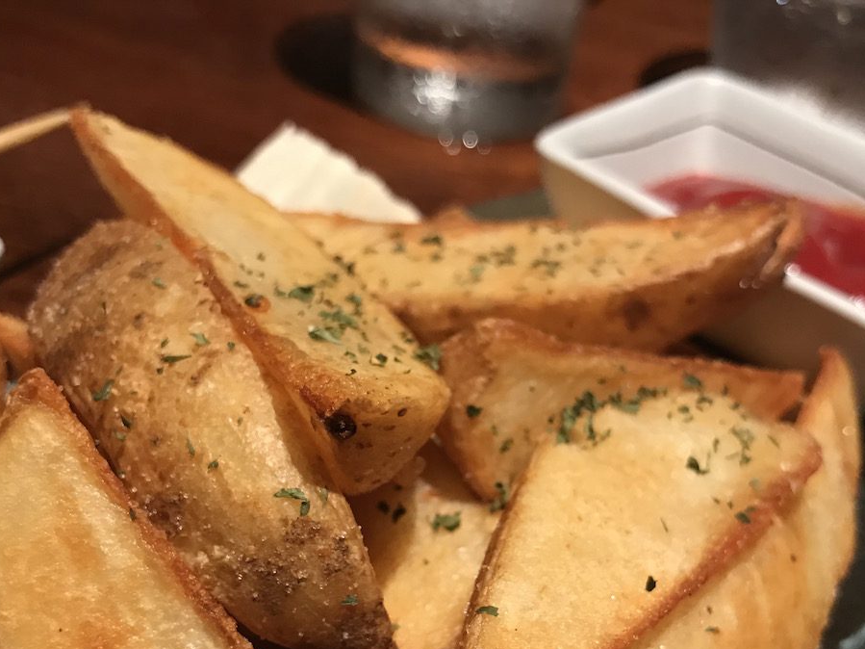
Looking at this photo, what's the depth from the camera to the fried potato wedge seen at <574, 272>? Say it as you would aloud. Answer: nineteen centimetres
